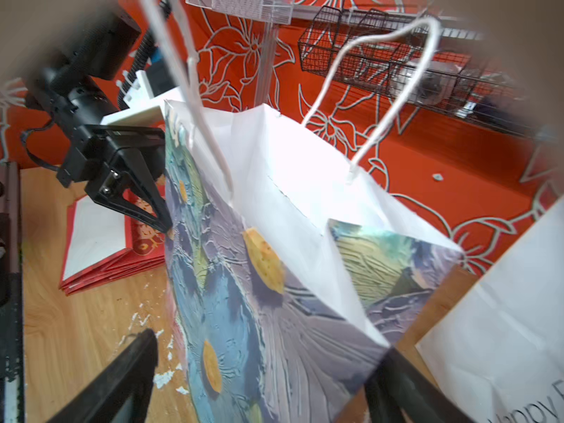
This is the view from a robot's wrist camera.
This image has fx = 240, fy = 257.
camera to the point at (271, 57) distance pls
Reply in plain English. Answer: From where the picture was taken, the point at (271, 57) is about 0.829 m away.
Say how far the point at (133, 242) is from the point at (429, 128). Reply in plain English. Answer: The actual distance between the point at (133, 242) and the point at (429, 128) is close to 0.662 m.
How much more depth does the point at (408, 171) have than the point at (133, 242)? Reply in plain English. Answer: The depth gap between the point at (133, 242) and the farther point at (408, 171) is 0.253 m.
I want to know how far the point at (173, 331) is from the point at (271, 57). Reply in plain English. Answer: The distance separating the point at (173, 331) and the point at (271, 57) is roughly 0.848 m.
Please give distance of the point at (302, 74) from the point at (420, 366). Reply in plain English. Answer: The 3D distance between the point at (302, 74) and the point at (420, 366) comes to 0.751 m.
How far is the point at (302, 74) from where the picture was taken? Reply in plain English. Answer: From where the picture was taken, the point at (302, 74) is about 0.767 m away.
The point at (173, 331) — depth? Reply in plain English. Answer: Relative to the camera, the point at (173, 331) sits at a depth of 0.306 m.
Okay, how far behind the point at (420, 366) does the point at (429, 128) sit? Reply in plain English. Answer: Relative to the camera, the point at (429, 128) is deeper than the point at (420, 366) by 0.211 m.
